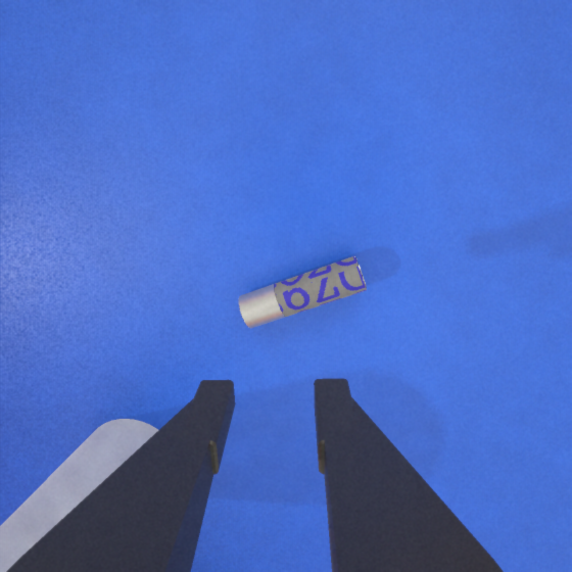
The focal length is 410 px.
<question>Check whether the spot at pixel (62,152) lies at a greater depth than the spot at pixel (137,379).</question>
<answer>no</answer>
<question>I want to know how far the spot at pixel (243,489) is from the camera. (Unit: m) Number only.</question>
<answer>0.209</answer>
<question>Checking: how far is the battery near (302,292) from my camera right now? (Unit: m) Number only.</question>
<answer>0.159</answer>
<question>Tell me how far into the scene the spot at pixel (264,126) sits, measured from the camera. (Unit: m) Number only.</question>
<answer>0.154</answer>
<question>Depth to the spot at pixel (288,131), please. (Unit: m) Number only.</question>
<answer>0.154</answer>
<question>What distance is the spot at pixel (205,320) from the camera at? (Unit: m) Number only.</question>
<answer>0.181</answer>
